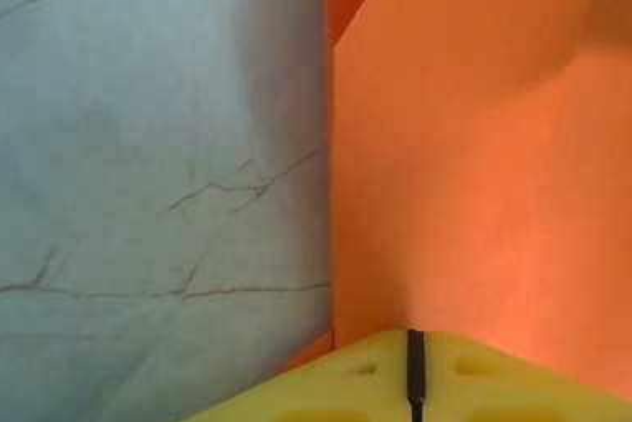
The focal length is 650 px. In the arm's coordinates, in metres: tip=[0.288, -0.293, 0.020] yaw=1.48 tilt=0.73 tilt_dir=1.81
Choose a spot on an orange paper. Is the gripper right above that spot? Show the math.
Orange paper: at (583, 110)
Going straight down, the gripper lands at: (400, 356)
Offset right in the picture ≈ 0.031 m
Offset up in the picture ≈ 0.033 m
Picture right, in the arm's axes = (cos(yaw), sin(yaw)) = (cos(1.48), sin(1.48)) = (0.091, 0.996)
Picture up, in the arm's axes = (-sin(yaw), cos(yaw)) = (-0.996, 0.091)
Move = offset right · picture right + offset up · picture up = 0.031 · (0.091, 0.996) + 0.033 · (-0.996, 0.091) = (-0.030, 0.034) m
New position = tip + move = (0.288, -0.293) + (-0.030, 0.034) = (0.258, -0.259) m
Length of the move = √((-0.030)² + 0.034²) = 0.045 m
Lined up (within 0.02 m)? 0.045 ≥ 0.02, so no
